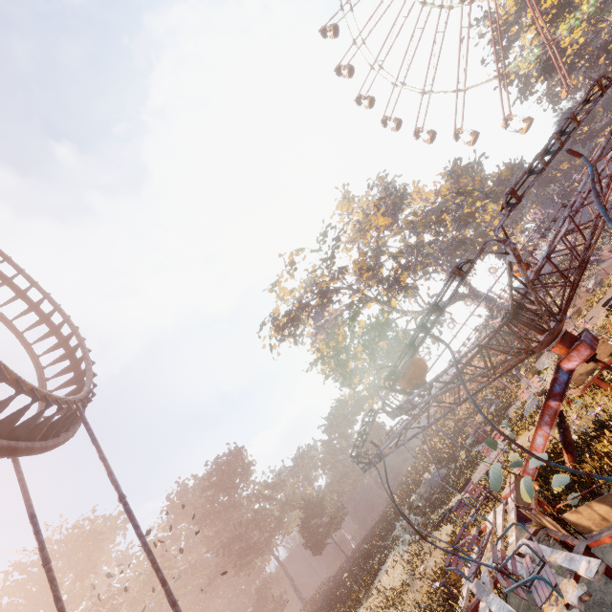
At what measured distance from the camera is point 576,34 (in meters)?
34.6

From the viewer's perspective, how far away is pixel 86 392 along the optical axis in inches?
473

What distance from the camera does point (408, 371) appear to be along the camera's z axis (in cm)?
472

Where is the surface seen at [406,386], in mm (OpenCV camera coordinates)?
(1580, 1266, 4793)

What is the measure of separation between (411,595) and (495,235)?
15096 millimetres

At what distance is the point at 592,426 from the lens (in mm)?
8445

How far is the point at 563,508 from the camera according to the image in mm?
6715

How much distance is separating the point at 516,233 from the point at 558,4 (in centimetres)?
3424

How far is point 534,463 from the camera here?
18.1ft

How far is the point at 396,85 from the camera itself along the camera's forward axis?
40438mm

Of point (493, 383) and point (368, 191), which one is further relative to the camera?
point (368, 191)

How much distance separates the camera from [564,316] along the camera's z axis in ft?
21.4

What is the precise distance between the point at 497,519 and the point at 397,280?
28.2 metres

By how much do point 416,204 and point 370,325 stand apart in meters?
29.7

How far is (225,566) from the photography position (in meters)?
47.3

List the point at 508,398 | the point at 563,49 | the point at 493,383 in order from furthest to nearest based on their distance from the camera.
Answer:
1. the point at 563,49
2. the point at 493,383
3. the point at 508,398

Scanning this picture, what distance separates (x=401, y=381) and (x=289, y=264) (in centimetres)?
3093

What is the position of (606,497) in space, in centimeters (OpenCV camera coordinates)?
(417, 266, 424)

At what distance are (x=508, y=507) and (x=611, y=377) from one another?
17.4 ft

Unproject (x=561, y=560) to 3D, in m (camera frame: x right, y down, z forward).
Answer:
(4.00, 3.99, 4.79)

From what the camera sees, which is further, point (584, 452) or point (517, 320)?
point (584, 452)

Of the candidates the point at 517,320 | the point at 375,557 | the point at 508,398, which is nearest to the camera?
the point at 517,320

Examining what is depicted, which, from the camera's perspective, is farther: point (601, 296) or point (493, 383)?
point (493, 383)
